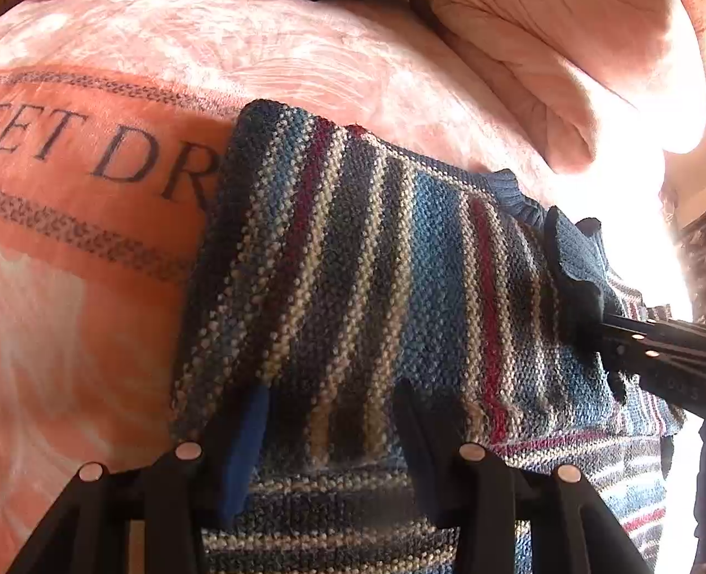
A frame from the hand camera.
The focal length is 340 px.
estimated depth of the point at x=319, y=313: 5.2 inches
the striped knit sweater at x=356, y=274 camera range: 5.7 inches
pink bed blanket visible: 1
